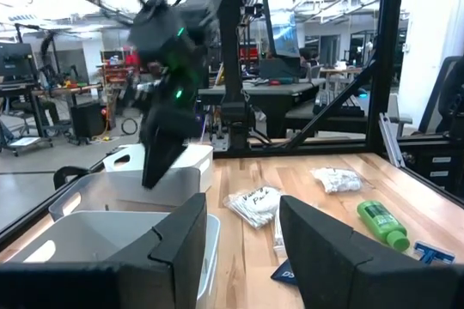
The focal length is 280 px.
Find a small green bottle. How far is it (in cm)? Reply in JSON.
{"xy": [381, 221], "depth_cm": 37.6}
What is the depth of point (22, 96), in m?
3.577
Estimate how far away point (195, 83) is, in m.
0.319
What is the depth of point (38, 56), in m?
3.853
